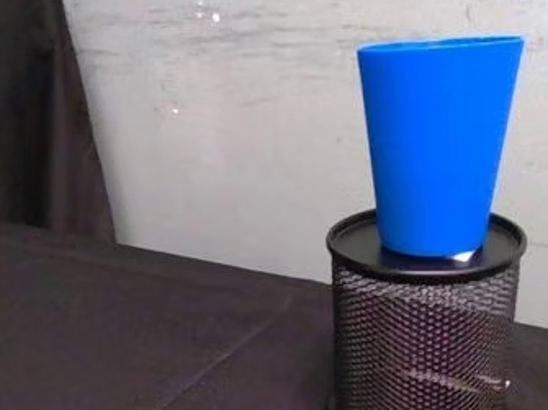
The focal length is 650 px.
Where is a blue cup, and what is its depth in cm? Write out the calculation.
Pixel: (437, 95)
Opposite edges: (370, 150), (503, 145)
Apparent size = sqrt((503 - 370)**2 + (150 - 145)**2) = 133 px
True size ~ 5.0 cm
Depth = focal length * true size / apparent size = 650 * 5.0 / 133 = 24.4 cm
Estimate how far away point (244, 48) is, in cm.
76.5
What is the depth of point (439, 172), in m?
0.246
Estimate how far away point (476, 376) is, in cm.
26.8
